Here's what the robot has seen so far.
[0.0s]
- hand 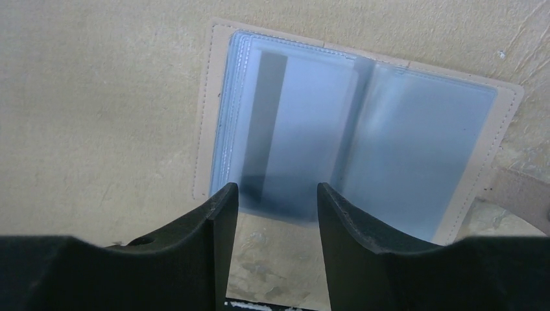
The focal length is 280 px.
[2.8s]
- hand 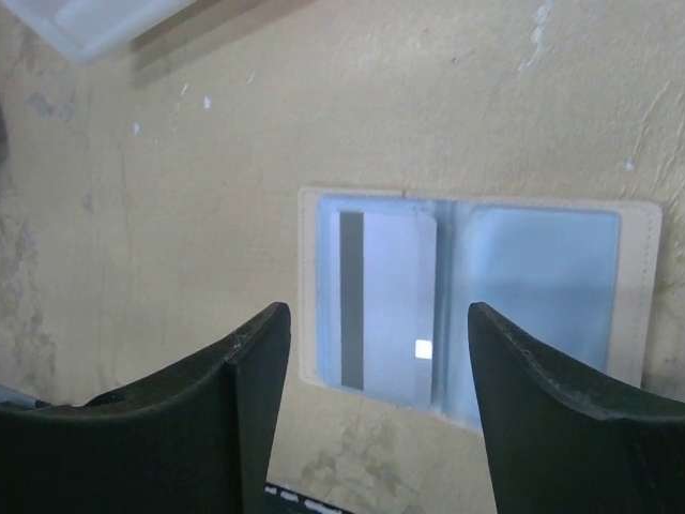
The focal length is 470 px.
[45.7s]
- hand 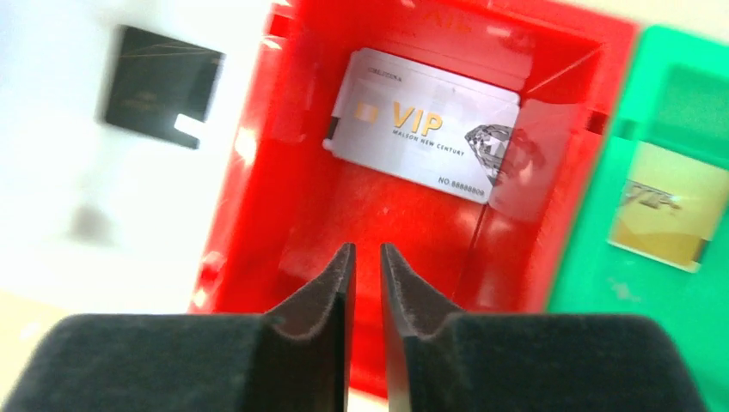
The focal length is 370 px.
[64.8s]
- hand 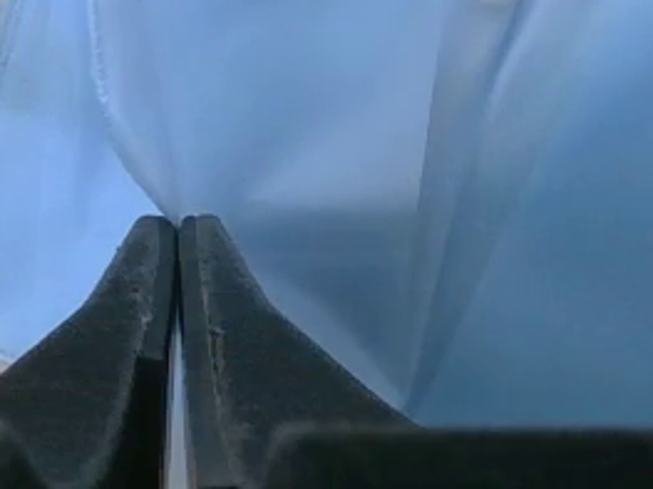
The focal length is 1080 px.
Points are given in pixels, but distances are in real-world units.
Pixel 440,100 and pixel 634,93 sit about 2.8 centimeters from each other.
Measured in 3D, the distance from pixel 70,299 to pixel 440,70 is 7.1 centimeters.
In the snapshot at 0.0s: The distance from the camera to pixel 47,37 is 15.2 centimeters.
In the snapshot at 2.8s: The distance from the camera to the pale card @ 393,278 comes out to 21.0 centimeters.
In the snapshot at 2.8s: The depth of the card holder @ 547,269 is 17.2 centimeters.
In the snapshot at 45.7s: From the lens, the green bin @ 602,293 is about 19.9 centimeters away.
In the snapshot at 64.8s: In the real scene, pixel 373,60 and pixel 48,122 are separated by 5.3 centimeters, point to point.
